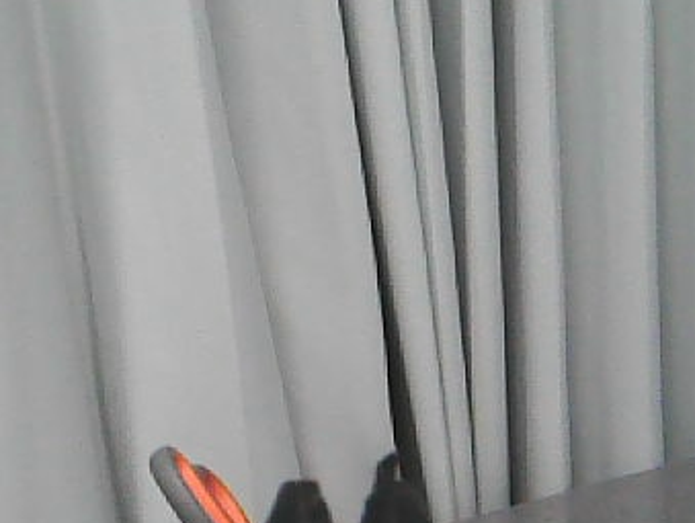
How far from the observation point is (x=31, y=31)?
64.5cm

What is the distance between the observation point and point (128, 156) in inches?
26.41

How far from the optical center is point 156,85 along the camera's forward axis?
66.9cm

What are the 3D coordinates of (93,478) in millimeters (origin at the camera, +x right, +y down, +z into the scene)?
(-168, 144, 670)

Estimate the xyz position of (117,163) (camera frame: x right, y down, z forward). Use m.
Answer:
(-0.153, -0.065, 0.672)

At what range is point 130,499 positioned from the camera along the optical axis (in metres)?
0.70

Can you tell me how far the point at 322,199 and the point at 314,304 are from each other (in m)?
0.08

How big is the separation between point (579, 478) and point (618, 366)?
0.11m

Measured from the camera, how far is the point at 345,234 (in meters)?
0.78

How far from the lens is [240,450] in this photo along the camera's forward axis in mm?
706

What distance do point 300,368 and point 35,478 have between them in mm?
217

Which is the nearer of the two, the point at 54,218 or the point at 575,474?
the point at 54,218

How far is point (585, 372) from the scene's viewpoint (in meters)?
0.93

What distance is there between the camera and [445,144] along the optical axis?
820mm

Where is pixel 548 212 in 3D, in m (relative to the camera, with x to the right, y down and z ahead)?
(0.169, -0.041, 0.852)

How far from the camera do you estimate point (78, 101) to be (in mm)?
671

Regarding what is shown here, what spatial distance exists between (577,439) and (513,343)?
129 millimetres

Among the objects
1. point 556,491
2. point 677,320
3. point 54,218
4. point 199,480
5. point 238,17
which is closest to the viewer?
point 199,480

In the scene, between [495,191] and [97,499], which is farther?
[495,191]

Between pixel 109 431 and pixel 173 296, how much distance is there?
10.6cm

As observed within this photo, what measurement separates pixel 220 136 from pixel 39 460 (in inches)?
9.53

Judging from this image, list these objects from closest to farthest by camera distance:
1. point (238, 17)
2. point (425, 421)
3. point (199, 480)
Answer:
point (199, 480)
point (238, 17)
point (425, 421)
